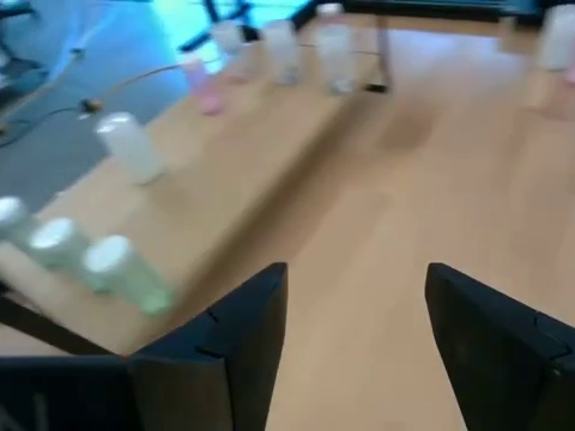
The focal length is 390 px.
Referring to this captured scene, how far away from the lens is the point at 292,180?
40.2cm

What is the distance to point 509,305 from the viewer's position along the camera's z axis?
74 millimetres

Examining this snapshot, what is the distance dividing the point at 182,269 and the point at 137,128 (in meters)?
0.143

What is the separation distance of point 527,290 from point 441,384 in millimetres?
97

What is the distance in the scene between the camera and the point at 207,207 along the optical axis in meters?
0.339

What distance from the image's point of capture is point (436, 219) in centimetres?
32.7

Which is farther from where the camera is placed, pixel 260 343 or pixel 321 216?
pixel 321 216

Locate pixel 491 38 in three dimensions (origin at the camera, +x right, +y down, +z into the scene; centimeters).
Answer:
(27.4, -23.8, 49.7)

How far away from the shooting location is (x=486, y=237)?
303 mm

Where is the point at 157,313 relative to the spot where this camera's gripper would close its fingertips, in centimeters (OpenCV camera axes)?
(-11.0, 4.8, 17.1)

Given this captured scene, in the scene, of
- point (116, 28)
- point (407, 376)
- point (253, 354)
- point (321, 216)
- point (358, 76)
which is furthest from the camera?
point (116, 28)

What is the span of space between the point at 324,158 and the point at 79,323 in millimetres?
265

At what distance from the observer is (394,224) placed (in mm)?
335

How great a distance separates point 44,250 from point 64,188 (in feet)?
6.704

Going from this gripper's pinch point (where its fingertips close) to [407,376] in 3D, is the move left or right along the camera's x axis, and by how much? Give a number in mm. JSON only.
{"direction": "right", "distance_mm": 60}

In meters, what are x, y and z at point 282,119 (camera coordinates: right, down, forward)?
(-0.005, -0.099, 0.399)

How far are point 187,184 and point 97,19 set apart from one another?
4132 millimetres

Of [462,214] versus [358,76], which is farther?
[358,76]

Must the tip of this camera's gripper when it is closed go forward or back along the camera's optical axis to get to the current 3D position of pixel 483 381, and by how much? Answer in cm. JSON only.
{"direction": "back", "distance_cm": 3.6}

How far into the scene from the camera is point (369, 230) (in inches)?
13.26

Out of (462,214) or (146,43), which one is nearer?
(462,214)

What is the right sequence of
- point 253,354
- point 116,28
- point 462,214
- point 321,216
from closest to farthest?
point 253,354, point 462,214, point 321,216, point 116,28

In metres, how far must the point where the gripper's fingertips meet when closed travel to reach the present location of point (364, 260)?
0.215

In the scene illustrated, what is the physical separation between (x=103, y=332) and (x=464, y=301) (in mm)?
266

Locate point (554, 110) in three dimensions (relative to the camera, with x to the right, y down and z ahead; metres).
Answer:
(0.279, -0.110, 0.380)

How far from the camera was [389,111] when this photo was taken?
1.452 ft

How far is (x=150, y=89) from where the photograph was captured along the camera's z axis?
8.538ft
